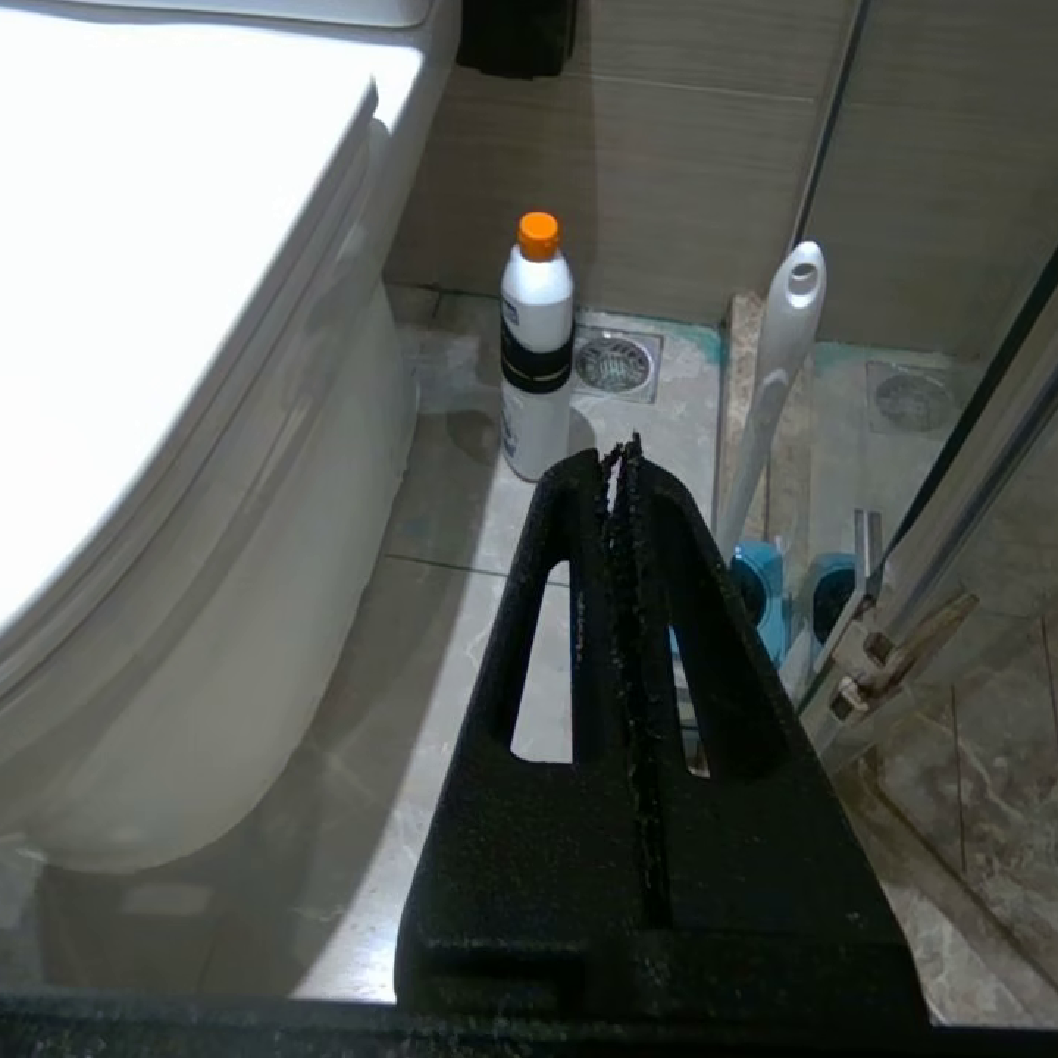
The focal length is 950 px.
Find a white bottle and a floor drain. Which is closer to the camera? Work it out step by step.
White bottle: at (540, 284), depth ~ 75.0 cm
Floor drain: at (617, 357), depth ~ 103.2 cm
Comparison: 75.0 < 103.2
Closer: white bottle
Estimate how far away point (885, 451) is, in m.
0.486
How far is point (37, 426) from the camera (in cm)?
38.4
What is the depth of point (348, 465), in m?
0.765
